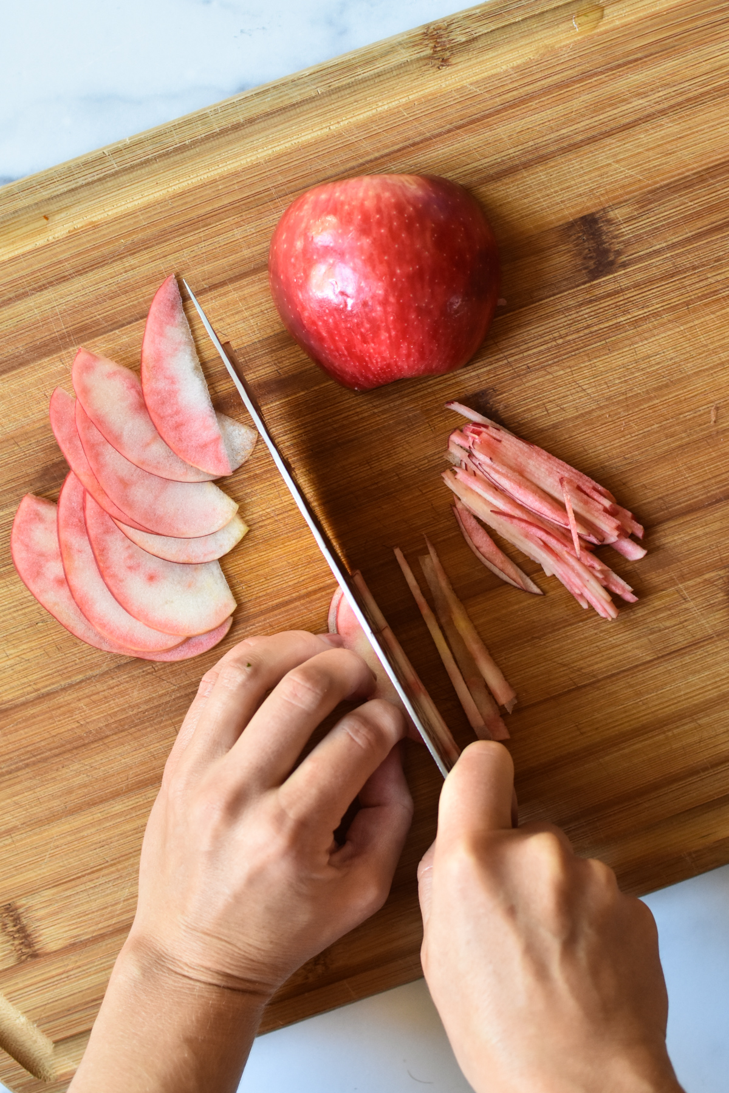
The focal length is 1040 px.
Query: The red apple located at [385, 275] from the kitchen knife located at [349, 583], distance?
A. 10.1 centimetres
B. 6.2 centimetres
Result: A
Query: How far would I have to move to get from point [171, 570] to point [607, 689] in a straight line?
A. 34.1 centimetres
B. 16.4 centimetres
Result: B
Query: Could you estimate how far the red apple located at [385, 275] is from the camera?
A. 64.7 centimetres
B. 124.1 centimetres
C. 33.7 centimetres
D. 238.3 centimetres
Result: C
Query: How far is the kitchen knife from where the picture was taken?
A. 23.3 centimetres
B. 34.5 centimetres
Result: B
